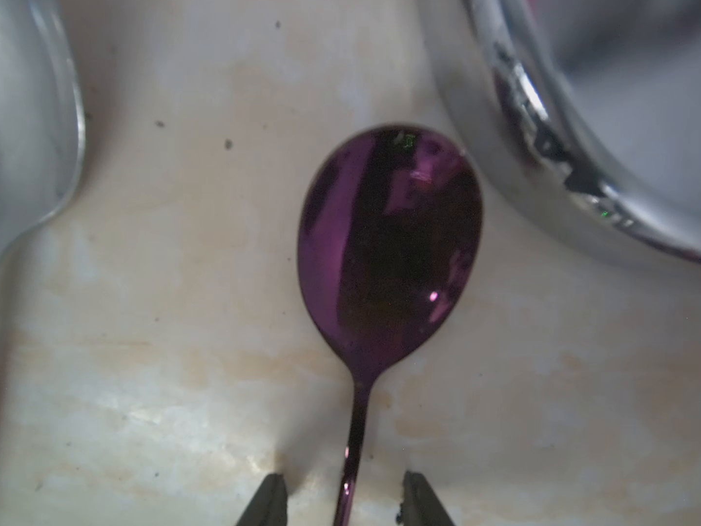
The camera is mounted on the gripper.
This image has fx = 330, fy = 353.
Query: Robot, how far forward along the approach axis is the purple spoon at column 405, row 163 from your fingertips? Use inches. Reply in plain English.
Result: The remaining forward travel before the fingers are even with the purple spoon at column 405, row 163 is 0.5 inches.
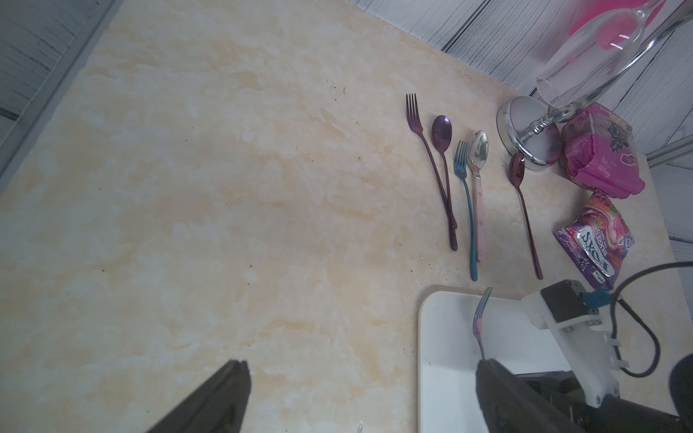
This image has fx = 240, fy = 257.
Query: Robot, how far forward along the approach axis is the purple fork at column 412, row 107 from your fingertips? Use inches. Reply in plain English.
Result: The remaining forward travel before the fingers are even with the purple fork at column 412, row 107 is 14.0 inches.
